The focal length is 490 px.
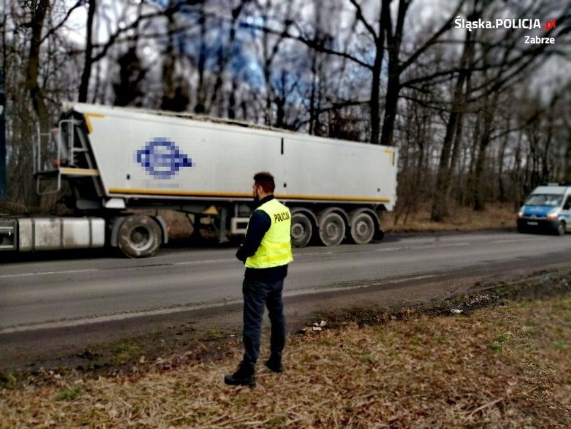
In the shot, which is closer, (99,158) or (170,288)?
(170,288)

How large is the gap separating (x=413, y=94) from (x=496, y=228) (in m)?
7.95

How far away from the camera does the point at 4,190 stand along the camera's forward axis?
9.13 meters

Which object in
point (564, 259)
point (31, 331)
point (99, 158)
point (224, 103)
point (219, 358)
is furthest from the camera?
point (224, 103)

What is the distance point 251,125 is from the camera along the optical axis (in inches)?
543

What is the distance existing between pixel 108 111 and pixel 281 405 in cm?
920

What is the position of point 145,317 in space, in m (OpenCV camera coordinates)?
(-1.74, 1.28, 6.04)

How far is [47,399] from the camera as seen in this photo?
11.6 feet

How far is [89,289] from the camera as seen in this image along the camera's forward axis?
7.59 m

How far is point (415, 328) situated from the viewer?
5582 millimetres

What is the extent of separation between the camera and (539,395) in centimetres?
384

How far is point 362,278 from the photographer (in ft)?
30.1

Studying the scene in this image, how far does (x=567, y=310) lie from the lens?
22.0 ft

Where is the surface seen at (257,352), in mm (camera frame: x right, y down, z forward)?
(-229, 1108, 3910)

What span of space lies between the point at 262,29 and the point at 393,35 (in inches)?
237

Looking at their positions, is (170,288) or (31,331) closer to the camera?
(31,331)

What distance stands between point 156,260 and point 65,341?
19.6ft

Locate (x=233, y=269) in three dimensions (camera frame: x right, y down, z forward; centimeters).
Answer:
(-106, 112, 992)

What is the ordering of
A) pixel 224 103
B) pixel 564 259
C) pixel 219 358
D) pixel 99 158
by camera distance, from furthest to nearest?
pixel 224 103, pixel 564 259, pixel 99 158, pixel 219 358

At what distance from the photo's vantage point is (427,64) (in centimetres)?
2123

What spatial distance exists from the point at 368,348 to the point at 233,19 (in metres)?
18.2

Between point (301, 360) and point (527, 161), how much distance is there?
1110 inches

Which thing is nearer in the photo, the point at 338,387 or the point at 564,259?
the point at 338,387
